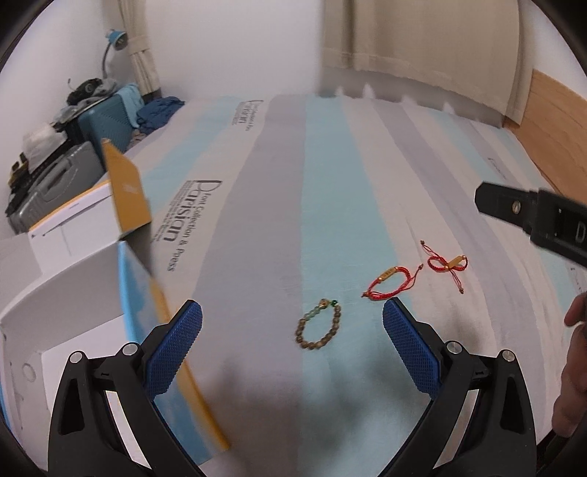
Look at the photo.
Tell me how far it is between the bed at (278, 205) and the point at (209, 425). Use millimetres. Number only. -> 371
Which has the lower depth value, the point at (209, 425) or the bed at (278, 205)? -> point at (209, 425)
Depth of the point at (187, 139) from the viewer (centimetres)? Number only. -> 68.7
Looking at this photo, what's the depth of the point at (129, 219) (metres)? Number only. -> 0.241
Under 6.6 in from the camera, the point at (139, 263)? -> nope
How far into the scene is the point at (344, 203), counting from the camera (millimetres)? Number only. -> 426
